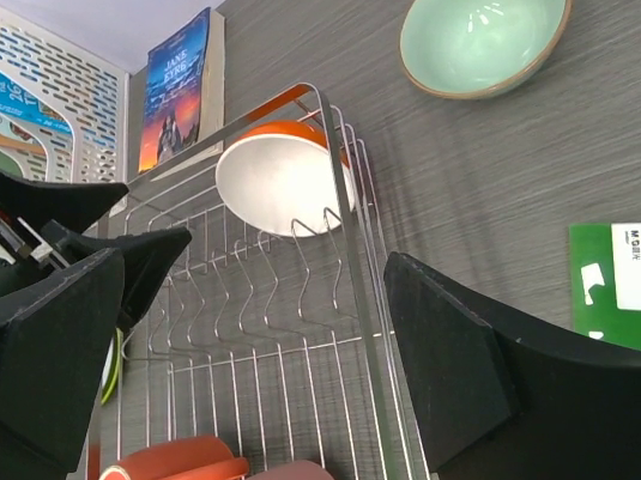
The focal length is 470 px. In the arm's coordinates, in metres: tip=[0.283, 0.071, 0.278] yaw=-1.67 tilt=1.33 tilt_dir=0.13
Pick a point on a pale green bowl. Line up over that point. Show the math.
Pale green bowl: at (487, 23)
Where the gripper would land: (505, 328)
Error right in the image ~ 0.034 m (measured in the arm's xy plane; from this camera angle, the point appears left of the landing spot)
Error up in the image ~ 0.230 m
Image right, in the arm's axes = (cos(yaw), sin(yaw)) = (cos(-1.67), sin(-1.67)) = (-0.099, -0.995)
Image up, in the arm's axes = (-sin(yaw), cos(yaw)) = (0.995, -0.099)
Move = error right * image right + error up * image up = 0.034 * (-0.099, -0.995) + 0.230 * (0.995, -0.099) = (0.225, -0.057) m
Goal = tip + move = (0.283, 0.071) + (0.225, -0.057) = (0.508, 0.014) m
Length of the move = sqrt(0.225**2 + (-0.057)**2) = 0.232 m
Lined up already (within 0.02 m)? 0.232 >= 0.02, so no
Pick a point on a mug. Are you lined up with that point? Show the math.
Mug: at (195, 461)
Where the gripper would land: (505, 328)
Error right in the image ~ -0.243 m
Error up in the image ~ -0.101 m
Image right, in the arm's axes = (cos(yaw), sin(yaw)) = (cos(-1.67), sin(-1.67)) = (-0.099, -0.995)
Image up, in the arm's axes = (-sin(yaw), cos(yaw)) = (0.995, -0.099)
Move = error right * image right + error up * image up = -0.243 * (-0.099, -0.995) + (-0.101) * (0.995, -0.099) = (-0.076, 0.252) m
Goal = tip + move = (0.283, 0.071) + (-0.076, 0.252) = (0.207, 0.323) m
Length of the move = sqrt((-0.076)**2 + 0.252**2) = 0.263 m
Lined up (within 0.02 m)? 0.263 >= 0.02, so no
